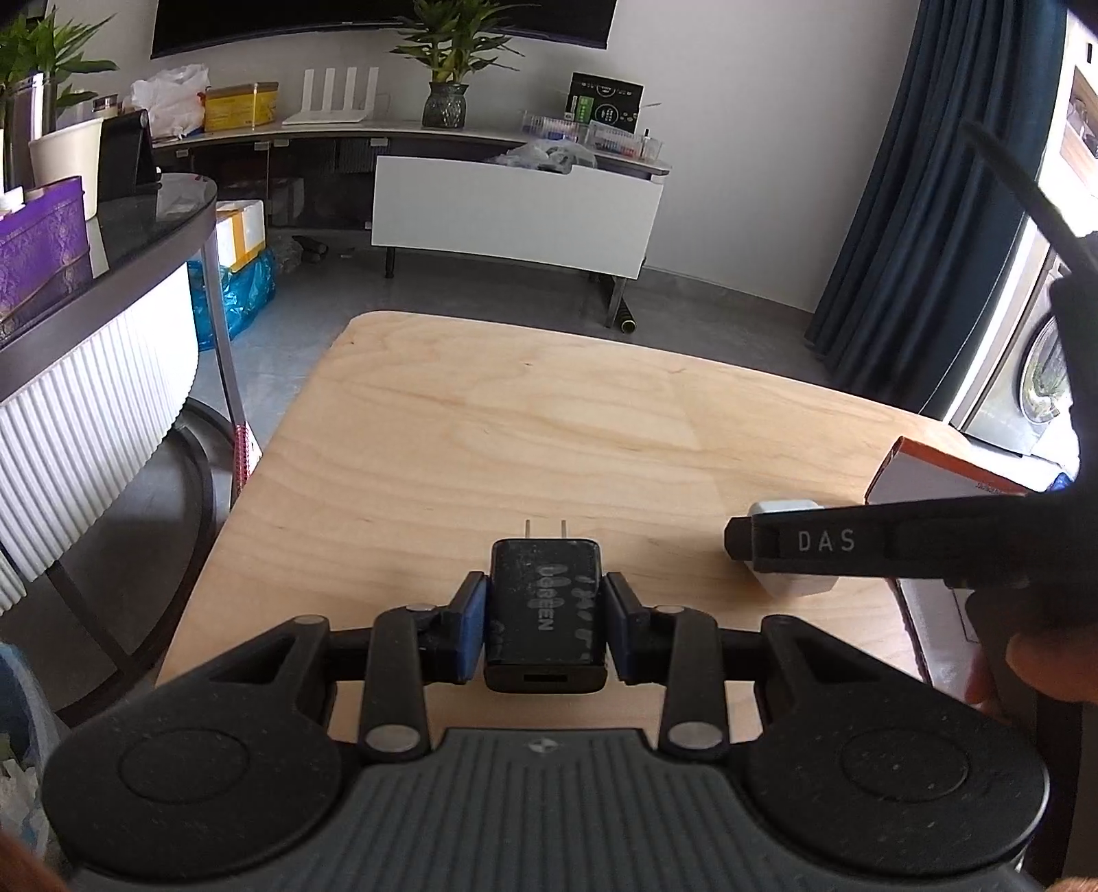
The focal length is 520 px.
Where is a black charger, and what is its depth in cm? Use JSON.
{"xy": [547, 621], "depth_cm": 12.2}
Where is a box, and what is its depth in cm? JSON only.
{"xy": [246, 103], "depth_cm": 79.0}
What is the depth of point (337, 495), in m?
0.182
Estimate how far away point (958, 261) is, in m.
0.756
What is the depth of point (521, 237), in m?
0.882
